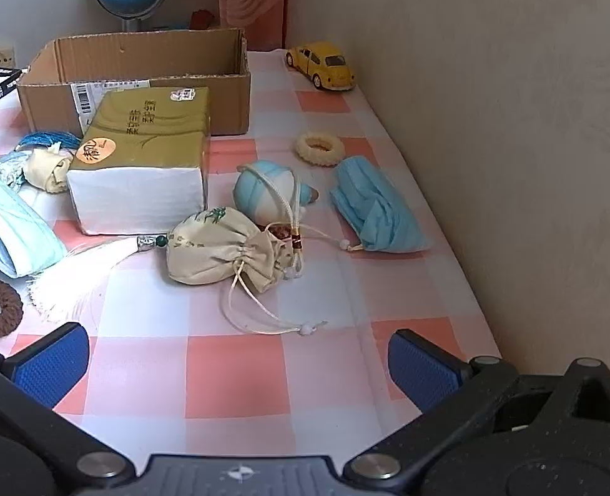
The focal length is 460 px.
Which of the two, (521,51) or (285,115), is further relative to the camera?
(285,115)

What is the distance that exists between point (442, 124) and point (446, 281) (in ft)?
0.440

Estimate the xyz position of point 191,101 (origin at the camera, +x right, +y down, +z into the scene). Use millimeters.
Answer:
(-91, -120, 360)

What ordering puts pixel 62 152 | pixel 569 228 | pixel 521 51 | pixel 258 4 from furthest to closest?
1. pixel 258 4
2. pixel 62 152
3. pixel 521 51
4. pixel 569 228

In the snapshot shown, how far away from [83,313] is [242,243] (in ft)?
0.365

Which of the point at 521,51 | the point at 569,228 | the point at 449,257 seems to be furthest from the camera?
the point at 449,257

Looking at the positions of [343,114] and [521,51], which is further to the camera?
[343,114]

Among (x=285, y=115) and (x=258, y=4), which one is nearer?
(x=285, y=115)

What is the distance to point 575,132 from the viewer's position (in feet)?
0.712

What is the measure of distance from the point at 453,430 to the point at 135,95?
37.3 cm

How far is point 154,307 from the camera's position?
281 millimetres

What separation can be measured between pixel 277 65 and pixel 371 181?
1.043 feet

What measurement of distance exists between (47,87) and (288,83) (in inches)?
11.23

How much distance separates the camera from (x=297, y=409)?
238 millimetres

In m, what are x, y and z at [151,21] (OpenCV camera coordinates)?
(-0.445, -0.677, 1.219)

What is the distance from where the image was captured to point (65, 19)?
1169 millimetres

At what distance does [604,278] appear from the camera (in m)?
0.203

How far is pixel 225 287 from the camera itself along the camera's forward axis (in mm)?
300

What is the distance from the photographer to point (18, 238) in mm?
258

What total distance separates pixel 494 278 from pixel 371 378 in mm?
118

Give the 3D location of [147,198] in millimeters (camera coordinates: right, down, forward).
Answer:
(-107, -34, 304)

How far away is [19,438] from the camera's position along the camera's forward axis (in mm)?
59

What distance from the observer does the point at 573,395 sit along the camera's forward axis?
74 millimetres
